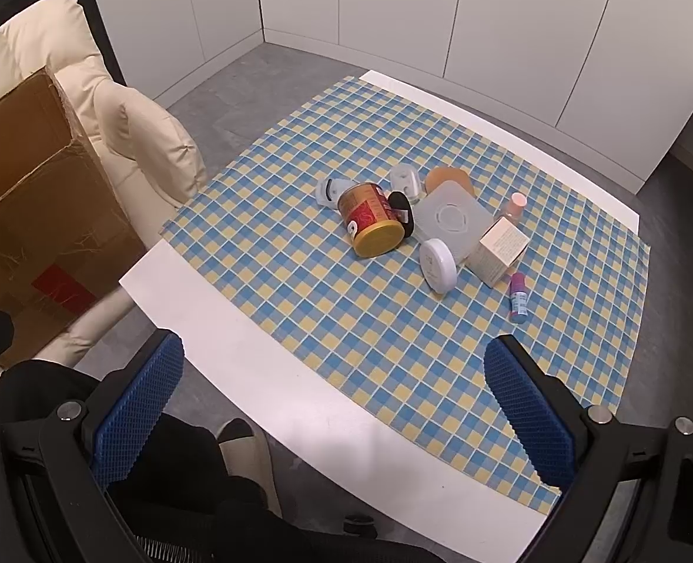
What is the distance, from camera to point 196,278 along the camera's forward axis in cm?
38.2

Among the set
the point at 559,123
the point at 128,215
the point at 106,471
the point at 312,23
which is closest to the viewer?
the point at 106,471

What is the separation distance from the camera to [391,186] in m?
0.436

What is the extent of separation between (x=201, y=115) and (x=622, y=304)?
4.509 feet

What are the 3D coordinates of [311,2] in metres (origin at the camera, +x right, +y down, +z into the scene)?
(-0.133, -1.117, 1.138)

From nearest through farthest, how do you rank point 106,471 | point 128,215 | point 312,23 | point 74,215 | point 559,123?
1. point 106,471
2. point 74,215
3. point 128,215
4. point 559,123
5. point 312,23

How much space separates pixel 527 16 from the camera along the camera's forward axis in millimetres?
799

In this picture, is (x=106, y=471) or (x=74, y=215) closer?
(x=106, y=471)

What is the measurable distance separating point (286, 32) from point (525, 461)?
1.710 m

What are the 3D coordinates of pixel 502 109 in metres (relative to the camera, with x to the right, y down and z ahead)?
(0.592, -0.621, 1.149)

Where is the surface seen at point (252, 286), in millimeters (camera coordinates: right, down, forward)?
(-100, 7, 380)

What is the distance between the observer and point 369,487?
0.295 meters

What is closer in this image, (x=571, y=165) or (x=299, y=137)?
(x=299, y=137)

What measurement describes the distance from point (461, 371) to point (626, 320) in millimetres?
249

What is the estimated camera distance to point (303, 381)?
339 mm

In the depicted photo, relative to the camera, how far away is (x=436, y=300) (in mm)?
380

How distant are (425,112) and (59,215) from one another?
0.528 meters

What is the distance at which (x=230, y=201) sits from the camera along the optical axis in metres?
0.428

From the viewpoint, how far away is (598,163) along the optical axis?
107.3 cm

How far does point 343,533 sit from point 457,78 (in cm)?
143.6

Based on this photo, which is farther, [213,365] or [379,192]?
[379,192]

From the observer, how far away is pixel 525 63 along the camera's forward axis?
943mm

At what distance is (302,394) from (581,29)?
121.0 cm
